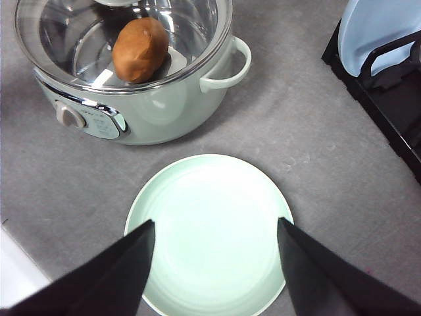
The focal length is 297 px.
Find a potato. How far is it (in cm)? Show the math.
Position in the image: (139, 49)
Edge pixels: (125, 81), (156, 19)
Size in the image = sqrt((156 - 125)^2 + (81 - 19)^2) = 69 px
Actual size ≈ 9.1 cm
Distance from the camera = focal length * actual size / size in the image = 297 * 9.1 / 69 = 39.2 cm
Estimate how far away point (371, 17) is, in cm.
40.0
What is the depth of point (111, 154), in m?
0.417
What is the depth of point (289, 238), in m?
0.107
